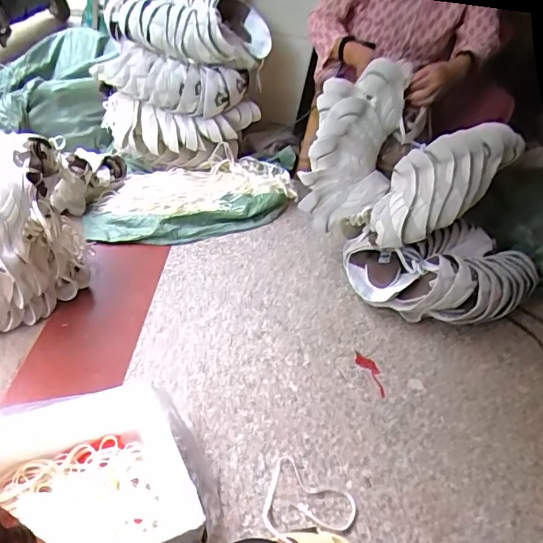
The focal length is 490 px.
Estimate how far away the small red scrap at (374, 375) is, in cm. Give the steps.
Opposite edges: (354, 354), (385, 394)
True size ≈ 11.2 cm
Apparent size = √((385 − 354)² + (394 − 354)²) = 51 px
Depth = focal length × true size ÷ apparent size = 490 × 11.2 ÷ 51 = 107.6 cm
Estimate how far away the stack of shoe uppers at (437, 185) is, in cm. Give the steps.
Opposite edges: (376, 243), (520, 135)
True size ≈ 42.8 cm
Apparent size = √((520 − 376)² + (243 − 135)²) = 180 px
Depth = focal length × true size ÷ apparent size = 490 × 42.8 ÷ 180 = 116.5 cm
